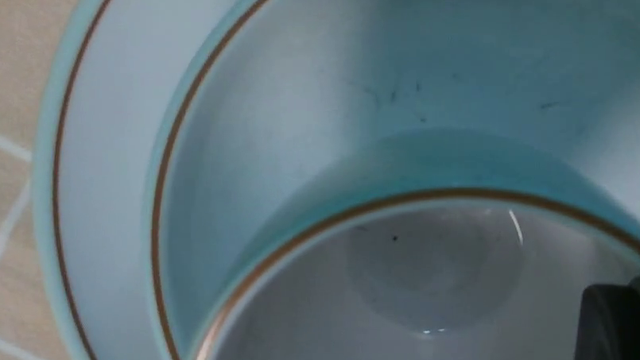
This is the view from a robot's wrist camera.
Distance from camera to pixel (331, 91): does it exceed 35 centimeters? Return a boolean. False
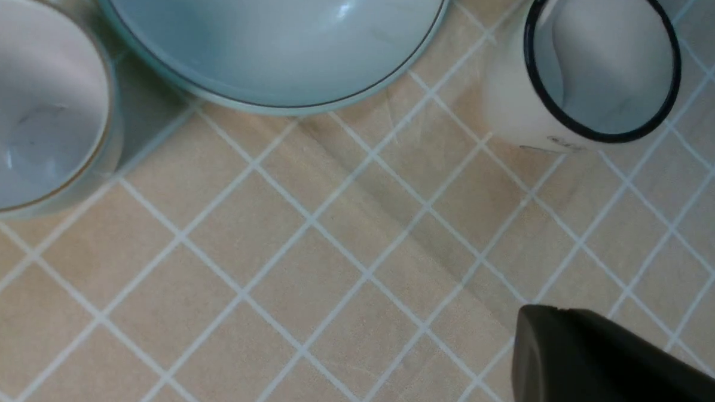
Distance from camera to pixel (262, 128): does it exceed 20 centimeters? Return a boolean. True
